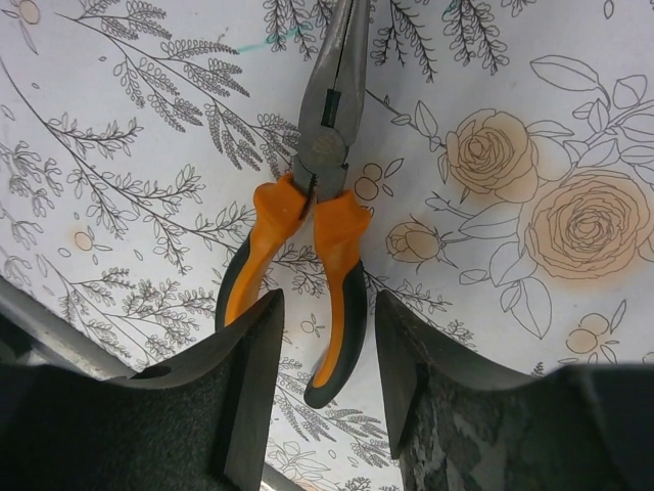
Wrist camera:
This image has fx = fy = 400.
is the camera less than 30 centimetres away from the surface at (208, 284)
Reply YES or NO. -> YES
is the camera less than 20 centimetres away from the surface at (548, 226)
Reply YES or NO. -> YES
is the camera less than 9 centimetres away from the surface at (294, 63)
Reply YES or NO. -> NO
is the camera less than 5.9 centimetres away from the surface at (214, 25)
Reply YES or NO. -> NO
is the camera less than 2 centimetres away from the surface at (574, 457)
Reply YES or NO. -> NO
is the camera less than 8 centimetres away from the surface at (109, 51)
Reply YES or NO. -> NO
i need the depth for the surface at (477, 369)
I need it in centimeters. Digits only. -> 7.6
